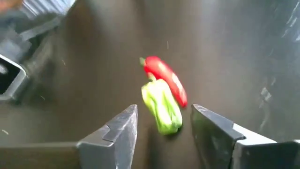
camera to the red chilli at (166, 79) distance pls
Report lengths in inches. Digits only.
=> 5.2
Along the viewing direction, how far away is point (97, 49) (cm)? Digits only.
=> 19.5
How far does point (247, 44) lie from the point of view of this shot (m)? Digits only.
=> 0.140
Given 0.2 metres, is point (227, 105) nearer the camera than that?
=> Yes
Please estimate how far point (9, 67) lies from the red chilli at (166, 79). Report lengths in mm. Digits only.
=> 186
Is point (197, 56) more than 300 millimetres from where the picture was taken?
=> No
